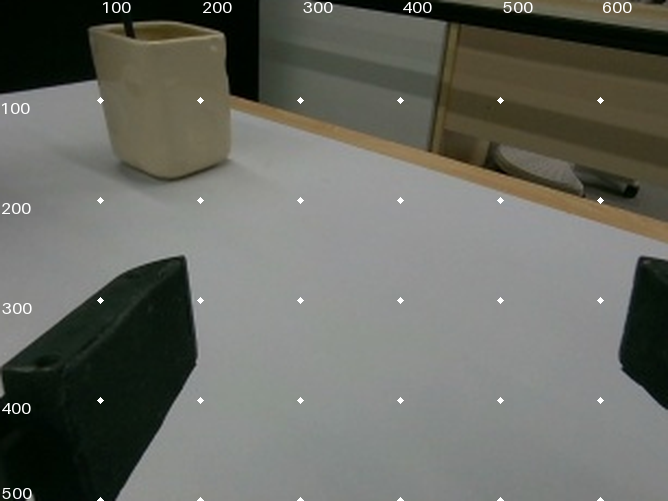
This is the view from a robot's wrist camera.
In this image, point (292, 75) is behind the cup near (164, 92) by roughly one hundred thirty-six centimetres.
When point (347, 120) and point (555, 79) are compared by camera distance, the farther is point (347, 120).
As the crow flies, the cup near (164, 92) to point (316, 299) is twenty centimetres.
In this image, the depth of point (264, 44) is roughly one hundred seventy-two centimetres.
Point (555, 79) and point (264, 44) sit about one hundred one centimetres from each other.
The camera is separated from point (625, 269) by thirty-one centimetres.
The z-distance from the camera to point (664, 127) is one hundred fifteen centimetres.
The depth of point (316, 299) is twenty-seven centimetres.
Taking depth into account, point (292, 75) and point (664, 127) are one hundred nineteen centimetres apart.
